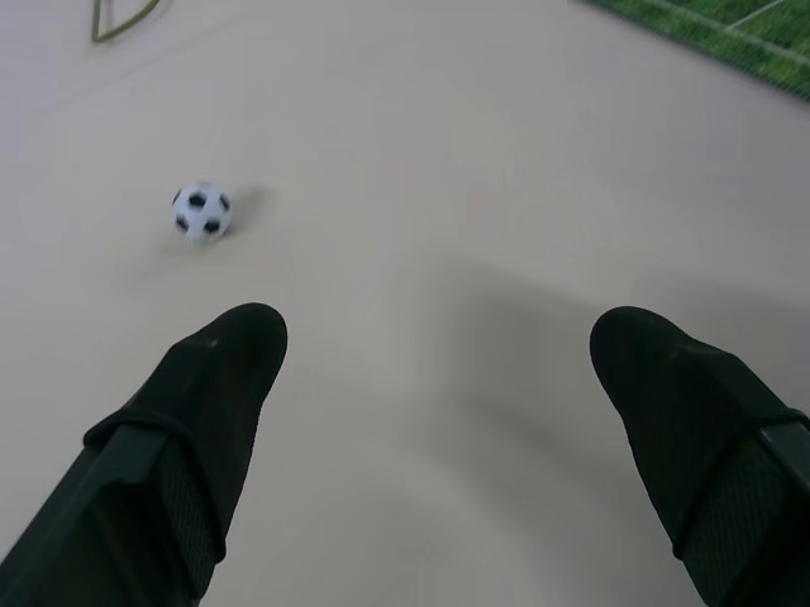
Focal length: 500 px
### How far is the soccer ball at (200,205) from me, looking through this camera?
Around 0.214 metres.

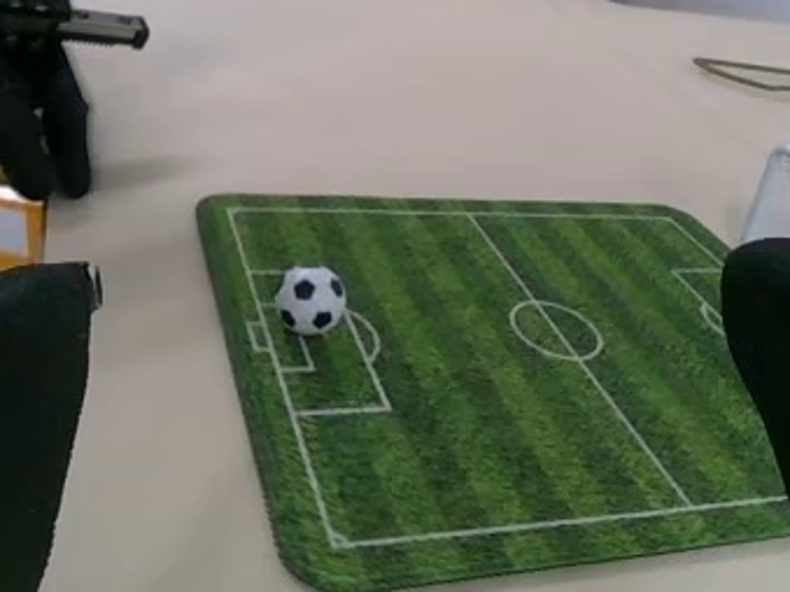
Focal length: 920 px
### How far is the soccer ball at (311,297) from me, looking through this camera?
Around 0.296 metres.

